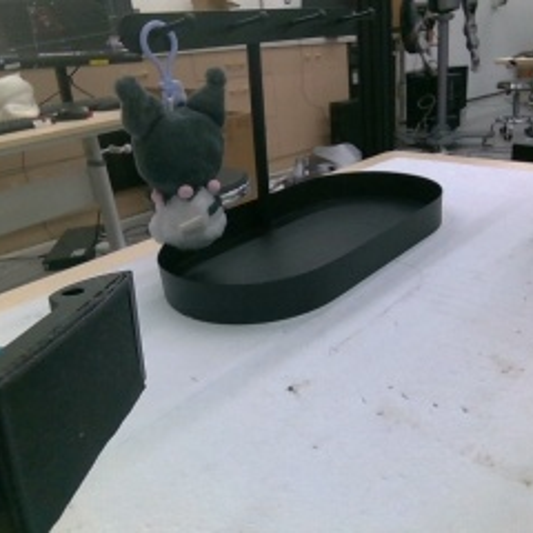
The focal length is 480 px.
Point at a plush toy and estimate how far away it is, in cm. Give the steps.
Position in the image: (176, 134)
Opposite edges: (173, 107), (187, 248)
Span in pixels = sqrt((187 - 173)^2 + (248 - 107)^2) = 142 px
Actual span: about 10.1 cm
Distance from the camera = focal length * actual span / span in pixels = 480 * 10.1 / 142 = 34.1 cm
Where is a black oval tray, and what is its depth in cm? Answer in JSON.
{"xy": [307, 238], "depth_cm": 45.1}
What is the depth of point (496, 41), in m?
3.975
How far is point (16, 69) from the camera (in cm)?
158.4
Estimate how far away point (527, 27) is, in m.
3.923
